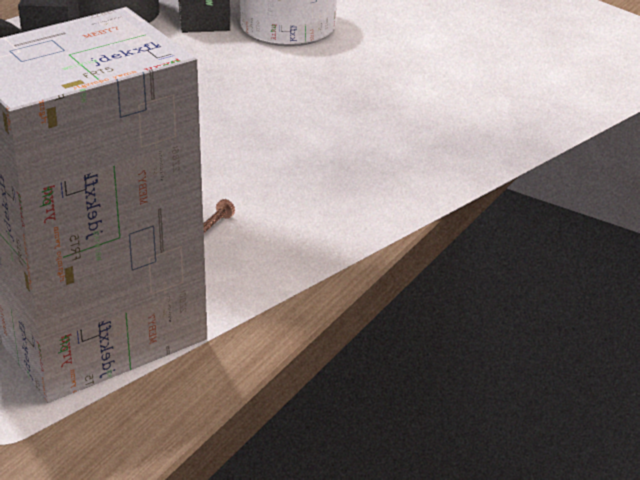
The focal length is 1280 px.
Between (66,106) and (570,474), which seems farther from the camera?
(570,474)

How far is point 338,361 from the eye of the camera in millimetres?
2025

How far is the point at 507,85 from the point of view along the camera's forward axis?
918 millimetres

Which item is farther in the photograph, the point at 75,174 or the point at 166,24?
the point at 166,24

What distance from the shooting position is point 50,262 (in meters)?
0.58

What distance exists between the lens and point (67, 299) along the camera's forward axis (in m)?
0.60

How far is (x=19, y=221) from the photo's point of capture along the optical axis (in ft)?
1.87

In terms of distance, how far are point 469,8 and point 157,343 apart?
1.618 ft

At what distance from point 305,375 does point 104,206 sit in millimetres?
157

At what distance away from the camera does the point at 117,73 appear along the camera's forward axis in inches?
22.16

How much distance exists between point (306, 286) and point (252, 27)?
31.7 cm

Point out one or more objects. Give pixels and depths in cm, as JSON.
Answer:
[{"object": "bolt", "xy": [221, 212], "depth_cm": 75.8}]

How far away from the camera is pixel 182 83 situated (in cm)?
58.0

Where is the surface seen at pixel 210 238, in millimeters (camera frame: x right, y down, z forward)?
(-64, -1, 748)

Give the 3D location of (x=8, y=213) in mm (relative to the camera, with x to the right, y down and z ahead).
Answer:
(-142, -12, 580)

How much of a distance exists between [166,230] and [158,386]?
8.1 cm

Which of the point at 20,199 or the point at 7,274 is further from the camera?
the point at 7,274

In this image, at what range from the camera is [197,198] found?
2.028 feet
